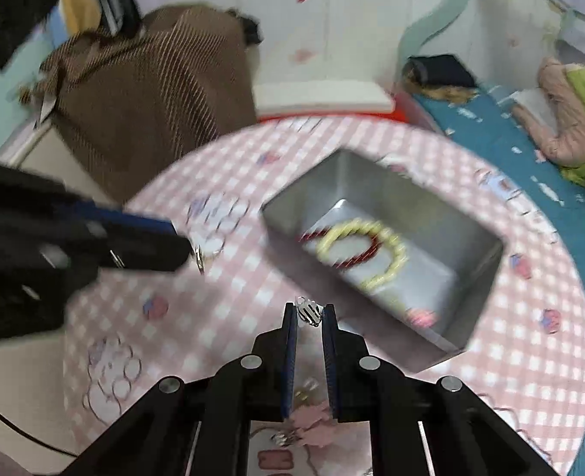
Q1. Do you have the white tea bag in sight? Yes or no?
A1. No.

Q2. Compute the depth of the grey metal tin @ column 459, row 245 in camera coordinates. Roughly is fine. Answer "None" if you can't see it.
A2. I'd say 0.17 m.

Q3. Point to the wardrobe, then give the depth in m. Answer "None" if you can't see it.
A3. None

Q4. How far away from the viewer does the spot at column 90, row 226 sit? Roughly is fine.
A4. I'd say 0.07 m.

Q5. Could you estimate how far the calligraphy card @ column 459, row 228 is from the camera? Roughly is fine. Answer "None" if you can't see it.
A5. None

